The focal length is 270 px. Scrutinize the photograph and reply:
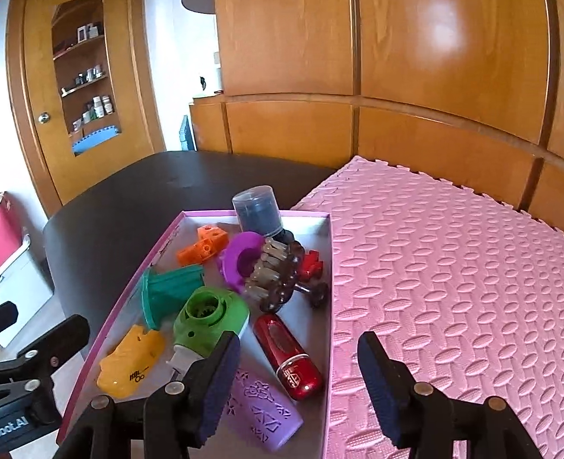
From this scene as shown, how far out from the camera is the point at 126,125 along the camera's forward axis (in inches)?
60.94

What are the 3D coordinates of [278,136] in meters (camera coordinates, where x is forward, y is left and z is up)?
(0.638, 0.010, 0.232)

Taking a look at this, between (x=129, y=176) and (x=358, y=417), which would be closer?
(x=358, y=417)

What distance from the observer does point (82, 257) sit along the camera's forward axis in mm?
396

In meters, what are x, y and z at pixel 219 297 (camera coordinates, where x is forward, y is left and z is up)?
(0.189, 0.047, -0.049)

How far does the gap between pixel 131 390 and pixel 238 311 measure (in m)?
0.110

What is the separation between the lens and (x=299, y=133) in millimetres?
600

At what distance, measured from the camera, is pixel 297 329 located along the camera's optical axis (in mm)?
204

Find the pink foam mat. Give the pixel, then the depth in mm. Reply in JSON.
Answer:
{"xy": [455, 310], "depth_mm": 208}

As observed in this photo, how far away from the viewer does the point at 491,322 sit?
189mm

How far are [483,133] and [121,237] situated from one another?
67.7cm

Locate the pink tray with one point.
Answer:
(324, 353)

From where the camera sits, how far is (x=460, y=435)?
0.047 metres

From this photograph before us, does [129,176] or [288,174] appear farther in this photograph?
[129,176]

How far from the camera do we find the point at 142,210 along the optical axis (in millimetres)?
504

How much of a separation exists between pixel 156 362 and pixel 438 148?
53.8cm

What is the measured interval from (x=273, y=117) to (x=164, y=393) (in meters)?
0.641

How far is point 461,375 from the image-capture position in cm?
15.4

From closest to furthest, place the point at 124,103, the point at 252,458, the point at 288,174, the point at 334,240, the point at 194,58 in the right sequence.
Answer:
the point at 252,458
the point at 334,240
the point at 288,174
the point at 194,58
the point at 124,103
